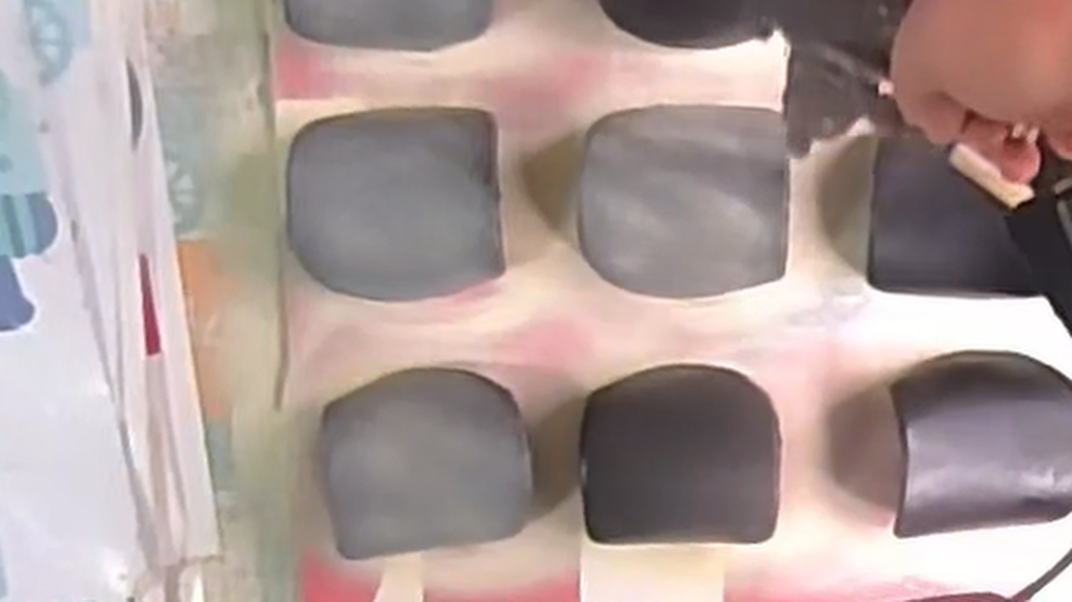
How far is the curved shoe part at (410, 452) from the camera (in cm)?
63.6
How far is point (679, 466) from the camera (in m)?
0.614
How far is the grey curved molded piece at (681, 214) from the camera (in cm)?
61.0
